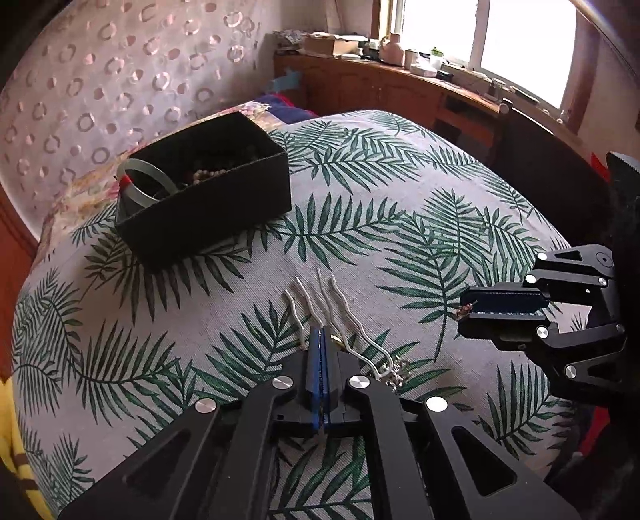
closer to viewer the silver wavy-pronged hair fork located at (325, 301) vs the leaf-print tablecloth located at (400, 208):
the silver wavy-pronged hair fork
point (316, 319) distance from viewpoint:
5.8 in
d(point (316, 319), the silver wavy-pronged hair fork located at (325, 301)):
0.5 in
